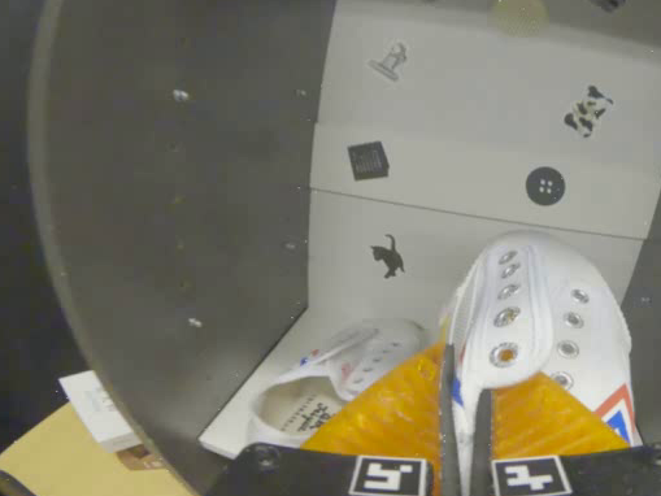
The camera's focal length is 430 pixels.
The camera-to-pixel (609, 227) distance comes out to 24cm.
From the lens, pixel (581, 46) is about 20cm away.
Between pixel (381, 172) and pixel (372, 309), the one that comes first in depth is pixel (381, 172).
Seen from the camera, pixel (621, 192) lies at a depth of 23cm.
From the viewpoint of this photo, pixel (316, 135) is 28cm away.
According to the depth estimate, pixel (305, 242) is 32cm from the camera.
